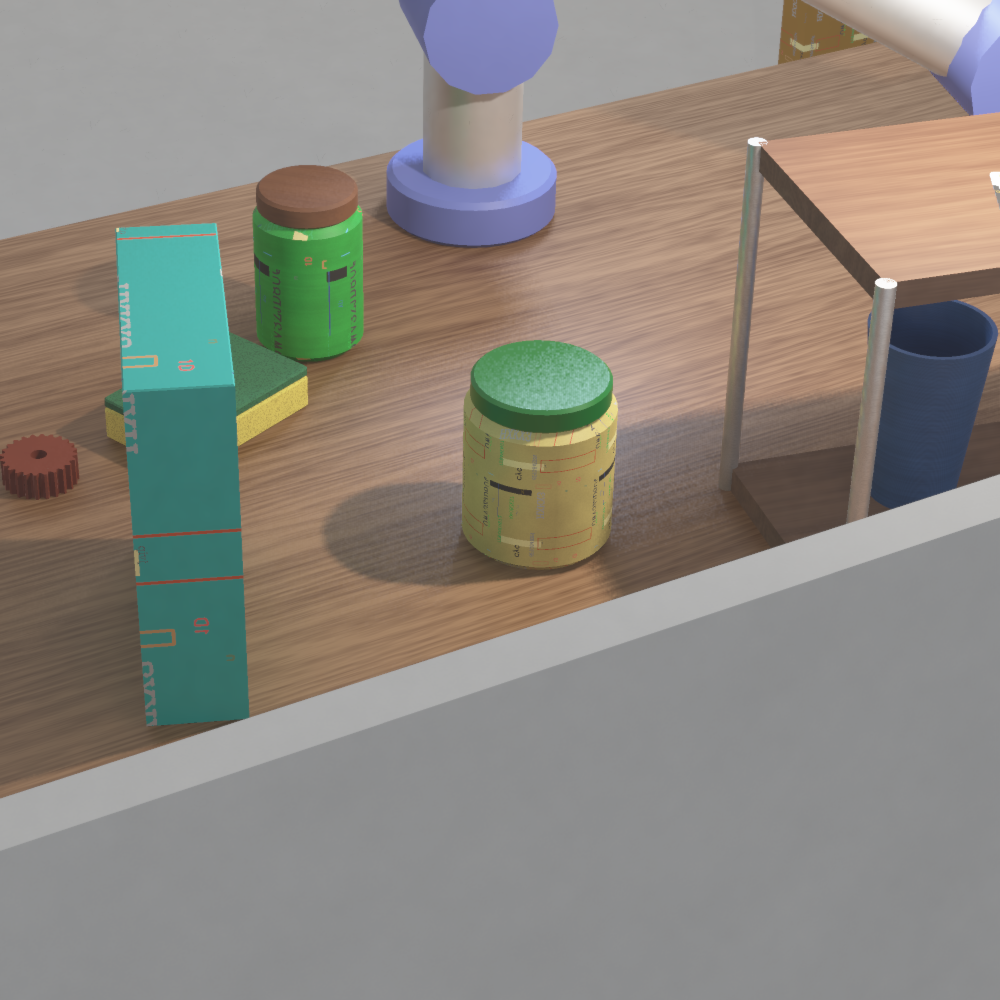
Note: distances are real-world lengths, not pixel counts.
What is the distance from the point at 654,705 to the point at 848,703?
0.268 feet

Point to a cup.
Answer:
(930, 398)

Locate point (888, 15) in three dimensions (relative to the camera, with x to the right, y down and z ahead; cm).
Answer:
(24.5, -30.5, 156.5)

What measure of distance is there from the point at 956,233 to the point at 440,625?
1.148 feet

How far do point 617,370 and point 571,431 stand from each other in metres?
0.242

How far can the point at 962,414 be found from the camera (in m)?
1.404

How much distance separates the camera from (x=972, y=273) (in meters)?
1.248

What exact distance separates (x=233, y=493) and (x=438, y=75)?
0.565 metres

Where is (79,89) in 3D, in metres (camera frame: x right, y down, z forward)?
(-0.677, -0.661, 4.000)

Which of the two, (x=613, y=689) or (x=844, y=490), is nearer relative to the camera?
(x=613, y=689)

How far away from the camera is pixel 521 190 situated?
1.733 m

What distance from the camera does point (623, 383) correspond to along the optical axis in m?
1.588

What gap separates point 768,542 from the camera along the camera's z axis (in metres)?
1.441

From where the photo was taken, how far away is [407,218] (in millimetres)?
1739

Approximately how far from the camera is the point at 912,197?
4.308 ft

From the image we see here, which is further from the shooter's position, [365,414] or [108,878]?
[365,414]

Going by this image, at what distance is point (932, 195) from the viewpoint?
1316 millimetres

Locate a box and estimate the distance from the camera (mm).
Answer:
(182, 473), 1207 mm

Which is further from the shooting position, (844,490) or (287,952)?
(844,490)
